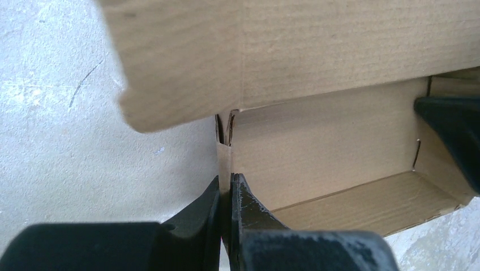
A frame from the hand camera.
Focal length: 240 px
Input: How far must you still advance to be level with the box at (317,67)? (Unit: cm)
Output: 1.3 cm
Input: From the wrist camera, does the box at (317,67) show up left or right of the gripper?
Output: Right
